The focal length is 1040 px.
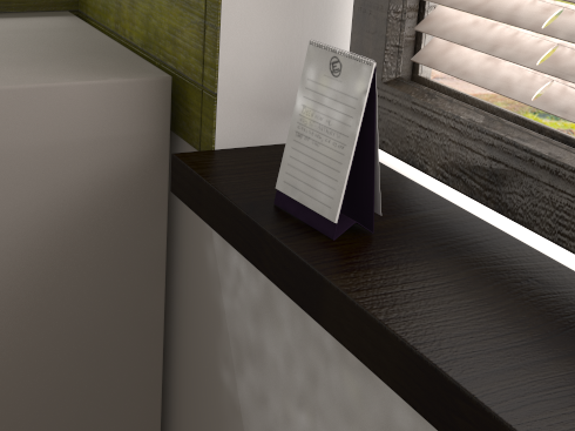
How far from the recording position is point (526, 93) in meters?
1.02

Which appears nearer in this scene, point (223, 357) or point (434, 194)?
point (434, 194)

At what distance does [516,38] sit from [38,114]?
555mm

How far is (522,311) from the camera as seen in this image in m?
0.88

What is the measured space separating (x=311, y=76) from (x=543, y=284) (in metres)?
0.30

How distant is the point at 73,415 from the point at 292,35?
58 cm

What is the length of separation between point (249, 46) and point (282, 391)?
0.40 meters

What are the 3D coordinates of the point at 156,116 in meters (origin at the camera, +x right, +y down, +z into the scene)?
(-0.16, -0.12, 1.29)

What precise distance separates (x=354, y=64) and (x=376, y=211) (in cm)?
15

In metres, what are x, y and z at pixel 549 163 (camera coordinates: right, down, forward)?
(0.24, -0.05, 0.95)

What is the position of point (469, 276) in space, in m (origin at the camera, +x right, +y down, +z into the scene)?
(0.16, 0.05, 0.94)

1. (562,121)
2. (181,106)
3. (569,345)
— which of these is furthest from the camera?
(562,121)

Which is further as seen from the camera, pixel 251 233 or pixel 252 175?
pixel 252 175

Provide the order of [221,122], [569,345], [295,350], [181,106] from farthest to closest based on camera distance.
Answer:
[181,106] → [221,122] → [295,350] → [569,345]

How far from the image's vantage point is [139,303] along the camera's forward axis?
4.50ft

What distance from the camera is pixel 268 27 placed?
121cm

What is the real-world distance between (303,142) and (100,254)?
404mm

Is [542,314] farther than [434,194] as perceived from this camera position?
No

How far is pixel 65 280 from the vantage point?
4.30 ft

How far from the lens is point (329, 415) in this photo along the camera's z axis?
1.05 m

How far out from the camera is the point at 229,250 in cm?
123

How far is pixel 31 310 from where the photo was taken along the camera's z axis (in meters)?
1.30

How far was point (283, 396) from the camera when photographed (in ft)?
3.74
